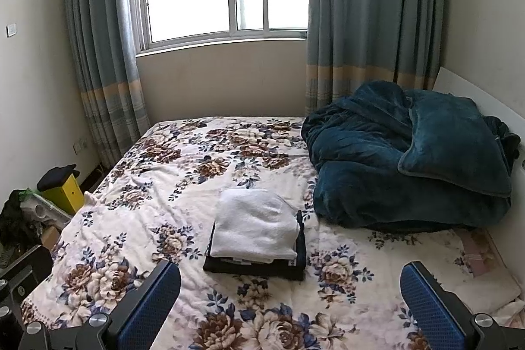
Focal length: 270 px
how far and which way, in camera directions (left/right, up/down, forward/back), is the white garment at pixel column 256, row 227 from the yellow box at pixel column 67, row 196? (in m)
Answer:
Right 1.431 meters, then down 0.043 meters, then back 0.552 meters
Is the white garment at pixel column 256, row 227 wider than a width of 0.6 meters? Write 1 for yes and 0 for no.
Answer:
0
